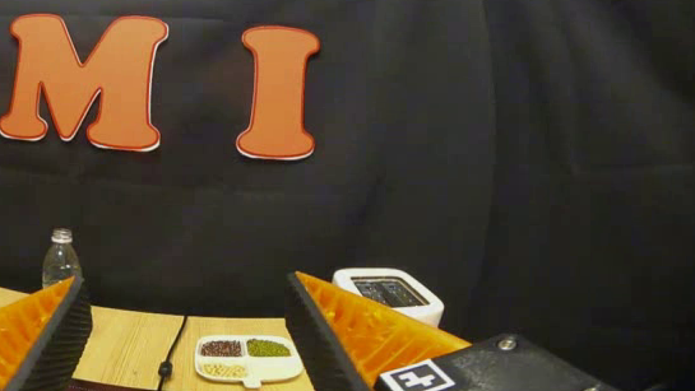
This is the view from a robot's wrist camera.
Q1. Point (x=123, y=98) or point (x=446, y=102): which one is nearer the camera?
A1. point (x=123, y=98)

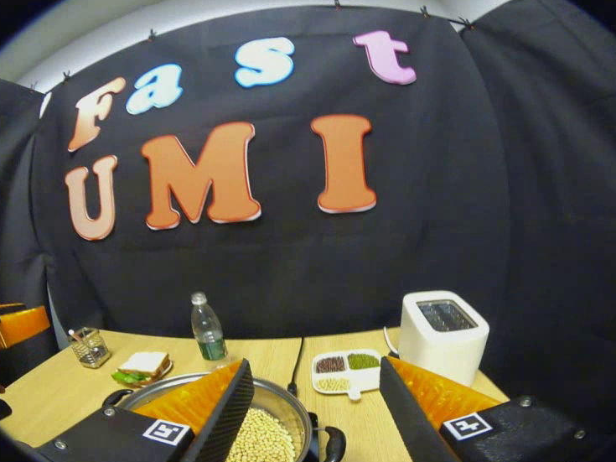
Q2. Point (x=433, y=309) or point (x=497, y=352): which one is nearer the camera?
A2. point (x=433, y=309)

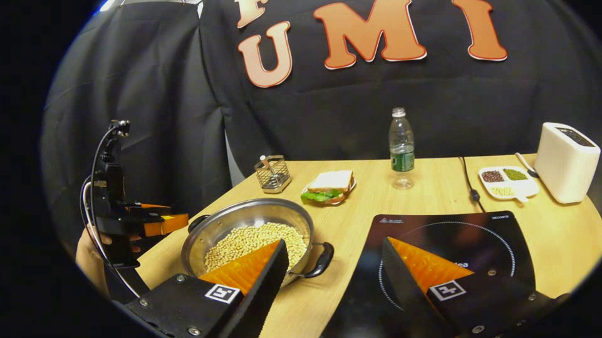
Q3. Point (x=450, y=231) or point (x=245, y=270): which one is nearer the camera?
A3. point (x=245, y=270)

